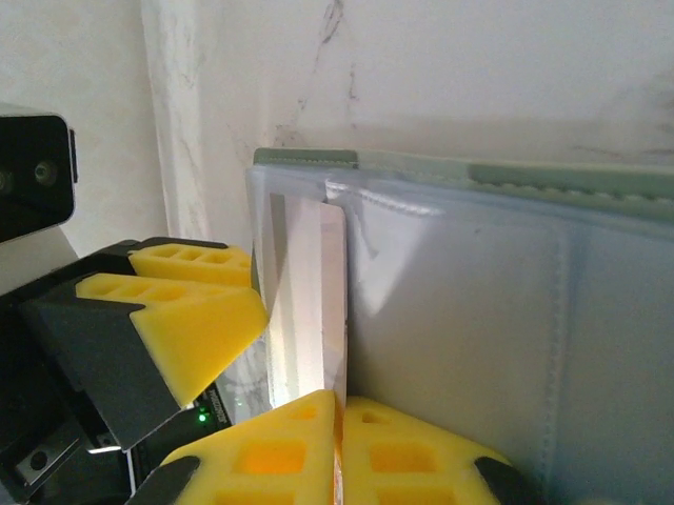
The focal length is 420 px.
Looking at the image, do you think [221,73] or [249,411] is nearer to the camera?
[221,73]

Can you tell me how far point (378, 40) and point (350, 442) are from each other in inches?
3.16

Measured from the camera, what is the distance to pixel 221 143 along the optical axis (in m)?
0.22

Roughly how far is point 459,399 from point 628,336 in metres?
0.03

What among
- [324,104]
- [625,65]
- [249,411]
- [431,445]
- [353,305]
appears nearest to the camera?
[625,65]

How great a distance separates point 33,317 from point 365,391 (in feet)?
0.36

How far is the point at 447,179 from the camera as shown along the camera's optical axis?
6.9cm

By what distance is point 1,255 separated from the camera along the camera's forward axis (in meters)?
0.14

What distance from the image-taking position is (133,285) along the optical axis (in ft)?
0.47

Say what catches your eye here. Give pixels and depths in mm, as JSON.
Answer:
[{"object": "pale card", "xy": [306, 285], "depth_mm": 107}]

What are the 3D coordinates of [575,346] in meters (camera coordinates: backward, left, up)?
(-0.052, -0.030, -0.011)

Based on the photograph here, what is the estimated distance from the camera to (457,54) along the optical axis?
0.07 meters

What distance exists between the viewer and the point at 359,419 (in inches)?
3.07

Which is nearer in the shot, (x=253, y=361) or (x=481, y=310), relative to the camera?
(x=481, y=310)

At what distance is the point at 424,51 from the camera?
7.7 cm

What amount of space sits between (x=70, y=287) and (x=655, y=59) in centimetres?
16.3

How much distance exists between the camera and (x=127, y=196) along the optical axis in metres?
0.55

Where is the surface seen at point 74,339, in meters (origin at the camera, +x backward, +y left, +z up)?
(-0.128, 0.082, -0.026)
